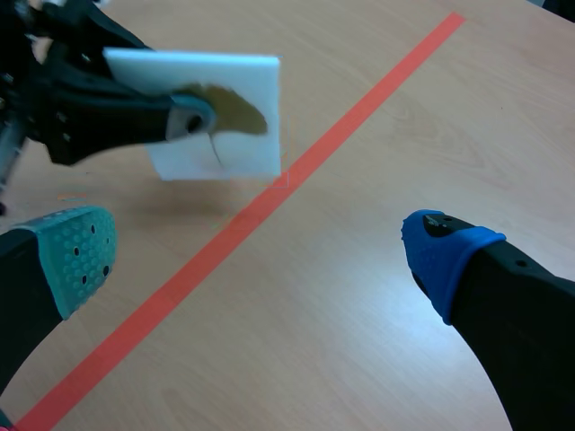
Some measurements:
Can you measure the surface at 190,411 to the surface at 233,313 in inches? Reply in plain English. Looks like 2.9 inches.
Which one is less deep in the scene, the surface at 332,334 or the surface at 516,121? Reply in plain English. The surface at 332,334, I think.
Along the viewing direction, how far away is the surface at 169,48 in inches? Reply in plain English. The camera is 15.7 inches from the surface at 169,48.
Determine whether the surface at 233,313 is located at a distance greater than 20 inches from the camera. nope
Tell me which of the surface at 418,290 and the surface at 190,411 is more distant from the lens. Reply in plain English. The surface at 418,290 is the farther one.
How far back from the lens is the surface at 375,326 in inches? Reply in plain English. About 10.8 inches from the camera.
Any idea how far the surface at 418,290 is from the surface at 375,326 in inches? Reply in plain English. 1.9 inches or so.
